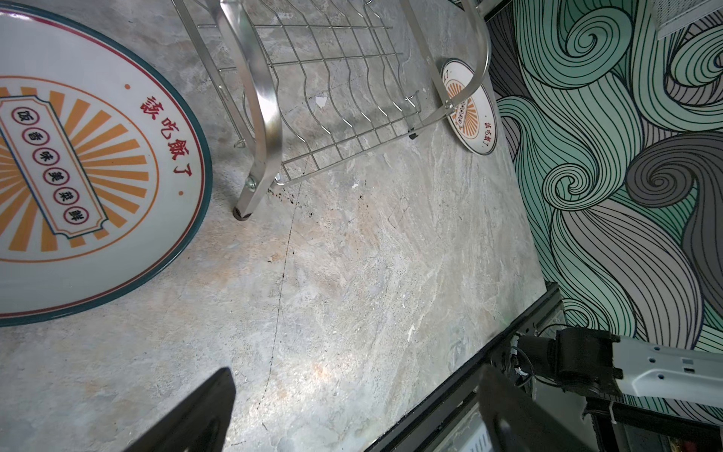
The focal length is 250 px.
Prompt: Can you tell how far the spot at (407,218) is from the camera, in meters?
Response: 0.390m.

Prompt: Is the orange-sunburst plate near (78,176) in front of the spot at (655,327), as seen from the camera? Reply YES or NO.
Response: YES.

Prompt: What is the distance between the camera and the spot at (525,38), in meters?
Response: 0.666m.

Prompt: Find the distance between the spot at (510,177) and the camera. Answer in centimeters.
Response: 63.9cm.

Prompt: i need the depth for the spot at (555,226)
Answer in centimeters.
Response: 67.4cm.

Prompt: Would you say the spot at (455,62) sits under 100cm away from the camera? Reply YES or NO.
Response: YES.

